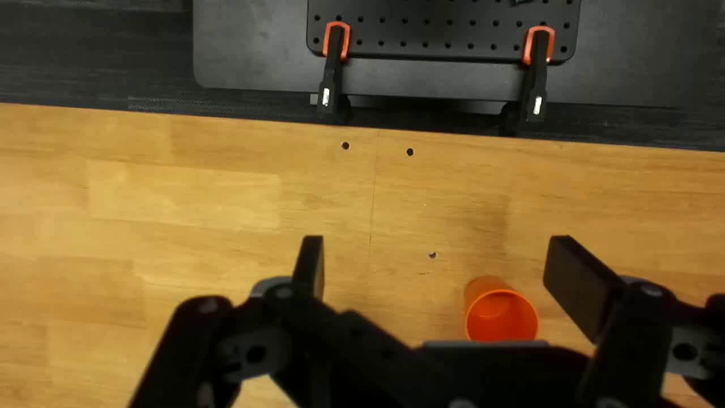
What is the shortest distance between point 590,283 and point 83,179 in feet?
2.074

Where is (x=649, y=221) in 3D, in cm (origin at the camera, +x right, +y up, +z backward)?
(33.3, -1.8, -48.4)

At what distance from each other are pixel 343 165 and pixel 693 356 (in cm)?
43.4

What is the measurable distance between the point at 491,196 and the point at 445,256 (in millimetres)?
93

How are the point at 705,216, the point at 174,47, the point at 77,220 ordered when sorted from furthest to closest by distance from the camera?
the point at 174,47, the point at 77,220, the point at 705,216

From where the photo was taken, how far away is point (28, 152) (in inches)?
22.61

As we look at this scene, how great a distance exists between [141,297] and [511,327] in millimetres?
492

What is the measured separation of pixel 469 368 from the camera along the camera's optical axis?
8.7 centimetres

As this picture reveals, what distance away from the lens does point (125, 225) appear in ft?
1.864

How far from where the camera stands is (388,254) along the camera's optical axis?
52.7 cm

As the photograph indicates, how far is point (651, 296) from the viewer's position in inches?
4.44

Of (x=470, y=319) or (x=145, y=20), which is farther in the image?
(x=145, y=20)

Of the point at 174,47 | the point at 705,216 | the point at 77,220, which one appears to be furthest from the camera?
the point at 174,47

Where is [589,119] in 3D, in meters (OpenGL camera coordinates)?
(0.686, 0.263, -1.257)

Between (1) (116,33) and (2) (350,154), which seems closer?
(2) (350,154)

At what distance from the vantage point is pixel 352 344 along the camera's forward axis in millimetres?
86

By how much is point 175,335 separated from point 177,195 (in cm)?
50.4

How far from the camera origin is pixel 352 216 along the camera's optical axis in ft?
1.731

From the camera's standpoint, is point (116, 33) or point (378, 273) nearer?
point (378, 273)

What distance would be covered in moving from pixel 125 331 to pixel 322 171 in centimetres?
36.4

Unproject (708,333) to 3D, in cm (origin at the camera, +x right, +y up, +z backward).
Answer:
(9.1, -3.3, -10.9)

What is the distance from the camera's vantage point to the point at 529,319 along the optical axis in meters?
0.475

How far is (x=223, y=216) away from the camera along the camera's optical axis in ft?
1.801
